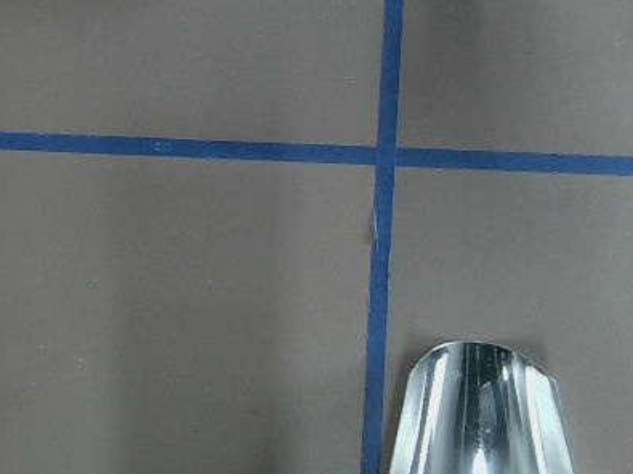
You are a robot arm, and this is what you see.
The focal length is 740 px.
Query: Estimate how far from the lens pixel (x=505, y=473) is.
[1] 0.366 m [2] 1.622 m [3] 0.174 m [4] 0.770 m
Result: [1]
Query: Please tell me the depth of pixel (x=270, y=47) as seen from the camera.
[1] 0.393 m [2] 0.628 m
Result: [1]
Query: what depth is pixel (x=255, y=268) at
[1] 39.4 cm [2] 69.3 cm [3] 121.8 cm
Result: [1]
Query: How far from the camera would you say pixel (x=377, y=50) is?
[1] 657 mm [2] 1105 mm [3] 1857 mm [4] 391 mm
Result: [4]
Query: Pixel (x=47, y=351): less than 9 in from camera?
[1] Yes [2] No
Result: [2]
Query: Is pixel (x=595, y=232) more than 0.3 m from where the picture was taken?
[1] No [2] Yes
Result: [2]
